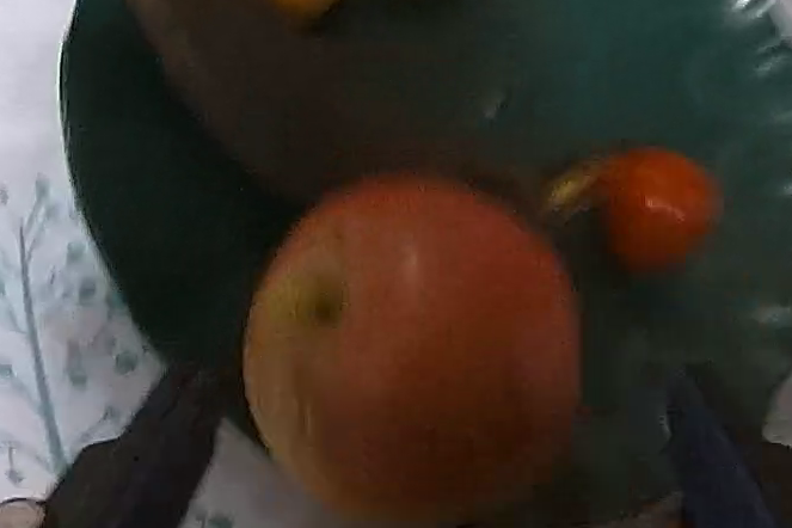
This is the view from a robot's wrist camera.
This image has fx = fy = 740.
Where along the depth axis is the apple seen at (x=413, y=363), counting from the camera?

115 millimetres

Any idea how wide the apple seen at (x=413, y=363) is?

62 millimetres

